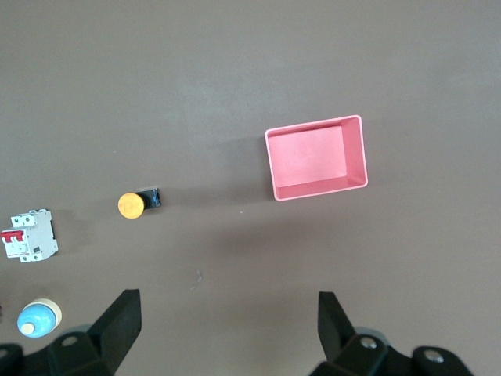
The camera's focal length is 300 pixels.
Taken left-right from the claw, the yellow button is located 16.1 cm left.
The scene depth at the yellow button is 43.4 cm.
In the tool frame, the up-or-down offset from the tool line to the yellow button is 0.7 cm up.
